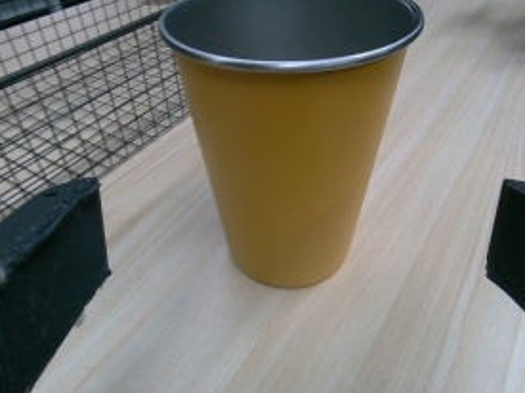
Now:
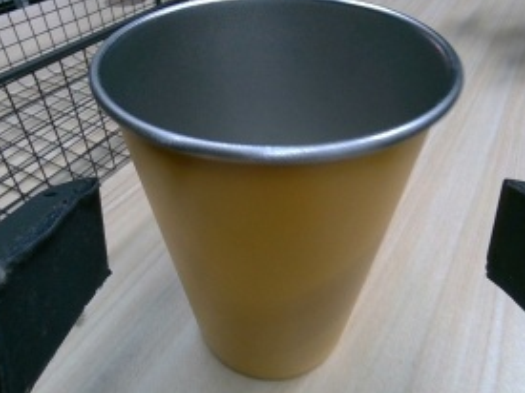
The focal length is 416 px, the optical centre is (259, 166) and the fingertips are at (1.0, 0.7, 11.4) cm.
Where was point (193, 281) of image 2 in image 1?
[226, 197]
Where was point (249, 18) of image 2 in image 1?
out of view
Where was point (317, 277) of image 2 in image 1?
[324, 190]
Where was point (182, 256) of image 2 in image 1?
[216, 168]
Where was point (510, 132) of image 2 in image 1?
[507, 106]
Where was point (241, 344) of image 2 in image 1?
[262, 261]
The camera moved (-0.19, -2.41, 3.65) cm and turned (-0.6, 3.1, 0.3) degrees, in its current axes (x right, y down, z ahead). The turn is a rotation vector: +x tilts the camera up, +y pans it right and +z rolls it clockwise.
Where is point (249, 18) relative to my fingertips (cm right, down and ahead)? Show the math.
Same point in image 1: out of view, so can't triangulate
Depth by eye ≈ 13.4 cm
Right of the camera = (x - centre x) × depth / focal length = (249 - 259) × 13.4 / 416 = -0.3 cm
Down from the camera = (y - centre y) × depth / focal length = (18 - 166) × 13.4 / 416 = -4.8 cm
Offset = (right, down, depth) - fingertips = (-0.3, -4.8, 13.4) - (1.0, 0.7, 11.4) = (-1.3, -5.5, 2.0) cm
Would closing now pinch that exact spot? no
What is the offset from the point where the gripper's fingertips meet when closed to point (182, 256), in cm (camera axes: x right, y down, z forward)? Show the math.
Same point in image 1: (216, 168)
Lens distortion: small
Corrected for the turn = (216, 168) rotated by (0.6, -3.1, -0.3) degrees = (193, 164)
Shift in y = 164 - 256 = -92 px
Pixels from centre = 164 - 166 = -2 px
Depth = (focal length × move down - pixels from centre × move ahead) / shift = (416 × (-2.41) - (-2) × 3.65) / (-92) = (-1002.56 - (-7.3)) / (-92) = -995.26 / (-92) = 10.8 cm
Right of the camera = (x - centre x) × depth / focal length = (182 - 259) × 10.8 / 416 = -2.0 cm
Down from the camera = (y - centre y) × depth / focal length = (256 - 166) × 10.8 / 416 = 2.3 cm
Offset = (right, down, depth) - fingertips = (-2.0, 2.3, 10.8) - (1.0, 0.7, 11.4) = (-3.0, 1.6, -0.6) cm
Would closing now pinch that exact spot? maybe
